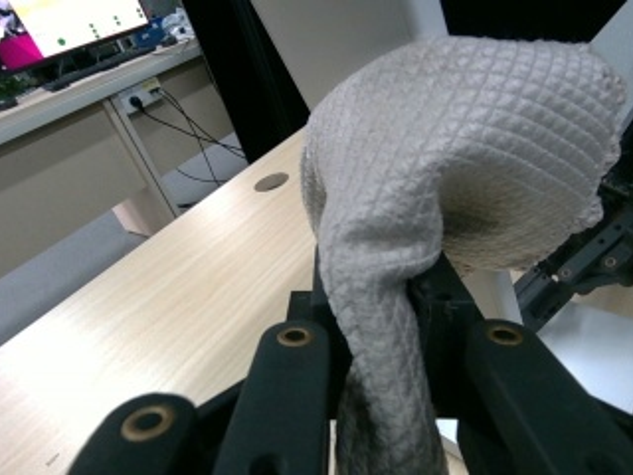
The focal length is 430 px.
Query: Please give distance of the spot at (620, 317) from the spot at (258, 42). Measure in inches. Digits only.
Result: 60.1
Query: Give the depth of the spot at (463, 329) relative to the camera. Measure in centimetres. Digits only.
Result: 7.7
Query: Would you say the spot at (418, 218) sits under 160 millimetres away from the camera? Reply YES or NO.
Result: YES
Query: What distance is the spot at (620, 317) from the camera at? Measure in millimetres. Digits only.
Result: 238
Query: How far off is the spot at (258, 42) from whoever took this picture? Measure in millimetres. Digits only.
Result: 1522
